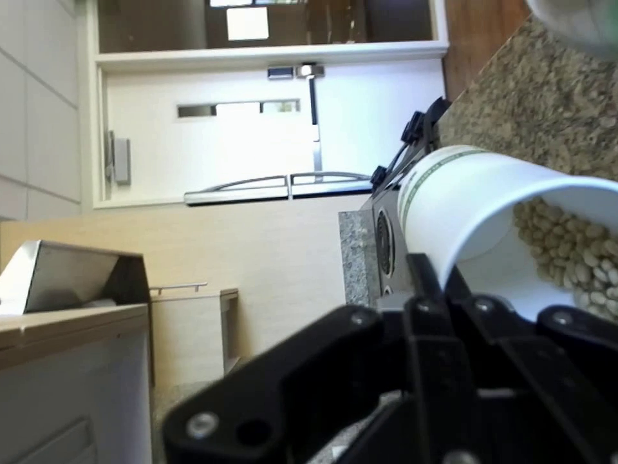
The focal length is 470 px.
Input: Which one is less deep in the scene, the surface at (327,115) or the white cup at (485,194)?
Output: white cup at (485,194)
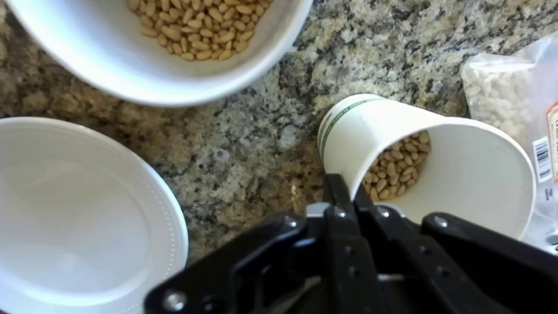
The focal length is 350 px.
Input: Which one is less deep in the scene, the flat white dish at (65,221) or the cup at (464,173)?
Output: cup
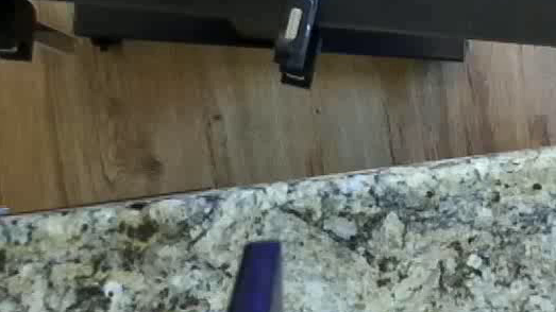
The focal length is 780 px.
Input: Which one is less deep in the scene, the surface at (320,82) or the surface at (450,284)?
Output: surface at (450,284)
